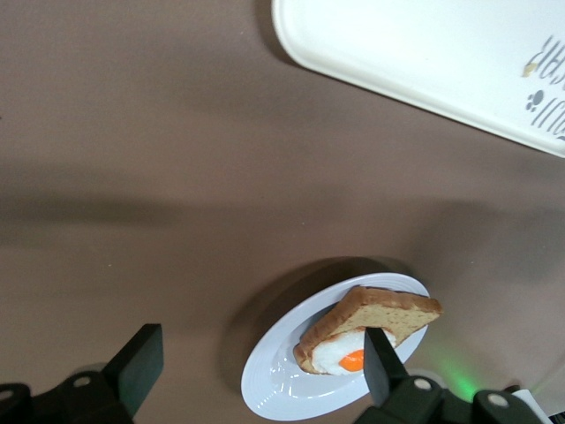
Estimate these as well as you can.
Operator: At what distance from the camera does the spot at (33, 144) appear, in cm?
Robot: 19.0 cm.
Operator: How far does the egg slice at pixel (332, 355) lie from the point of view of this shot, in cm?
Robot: 34.2 cm.
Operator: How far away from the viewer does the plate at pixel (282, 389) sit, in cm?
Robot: 36.8 cm.
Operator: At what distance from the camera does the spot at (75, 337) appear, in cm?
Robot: 26.6 cm.
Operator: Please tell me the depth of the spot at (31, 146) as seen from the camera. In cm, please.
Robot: 19.0 cm.
